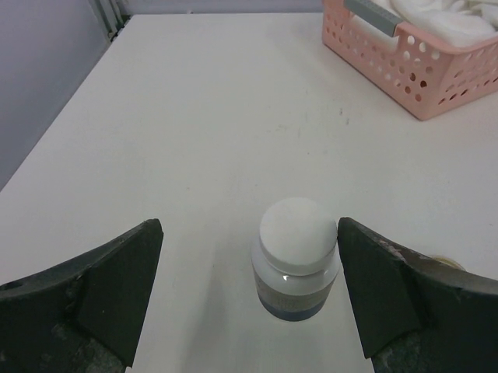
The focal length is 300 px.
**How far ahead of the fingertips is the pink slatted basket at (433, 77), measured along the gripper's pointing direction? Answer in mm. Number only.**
169

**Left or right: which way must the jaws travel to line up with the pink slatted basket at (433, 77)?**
right

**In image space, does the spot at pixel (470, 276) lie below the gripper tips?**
yes

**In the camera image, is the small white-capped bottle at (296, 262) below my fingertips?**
yes

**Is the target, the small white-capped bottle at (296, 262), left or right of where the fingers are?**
right

